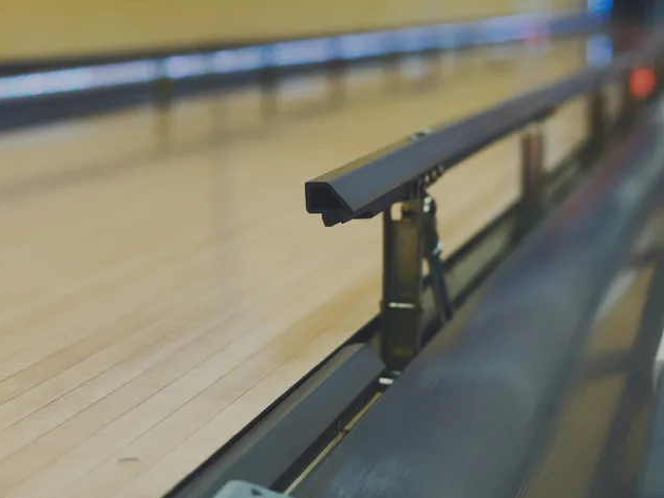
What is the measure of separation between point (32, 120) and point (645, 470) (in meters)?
6.03

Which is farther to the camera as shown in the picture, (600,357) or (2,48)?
(2,48)

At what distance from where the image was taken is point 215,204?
187 inches

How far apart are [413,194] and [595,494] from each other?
0.95 metres

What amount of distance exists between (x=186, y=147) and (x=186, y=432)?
14.6ft

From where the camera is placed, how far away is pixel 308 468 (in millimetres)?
2198

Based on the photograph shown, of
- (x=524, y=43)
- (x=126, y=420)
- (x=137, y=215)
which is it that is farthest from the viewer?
(x=524, y=43)

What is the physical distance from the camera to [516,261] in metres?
3.90

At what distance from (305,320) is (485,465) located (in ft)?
2.68

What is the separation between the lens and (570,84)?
5.22 metres

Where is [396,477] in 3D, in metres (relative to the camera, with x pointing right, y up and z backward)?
(0.11, -0.37, -2.18)

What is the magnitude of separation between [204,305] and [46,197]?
75.4 inches

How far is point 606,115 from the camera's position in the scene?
7795 millimetres

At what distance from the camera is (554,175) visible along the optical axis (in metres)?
6.02

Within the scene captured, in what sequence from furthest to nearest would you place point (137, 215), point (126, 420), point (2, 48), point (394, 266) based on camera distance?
point (2, 48) > point (137, 215) > point (394, 266) > point (126, 420)

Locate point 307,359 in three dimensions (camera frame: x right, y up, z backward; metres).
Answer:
(-0.05, -0.22, -2.69)

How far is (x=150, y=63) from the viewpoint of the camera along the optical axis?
24.4ft

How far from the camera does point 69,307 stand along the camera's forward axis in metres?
3.19

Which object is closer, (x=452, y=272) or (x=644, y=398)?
(x=644, y=398)

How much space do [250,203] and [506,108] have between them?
1184 mm

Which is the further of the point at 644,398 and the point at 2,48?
the point at 2,48

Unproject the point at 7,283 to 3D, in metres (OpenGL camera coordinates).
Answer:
(-0.83, -0.09, -3.47)

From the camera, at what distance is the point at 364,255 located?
12.6ft
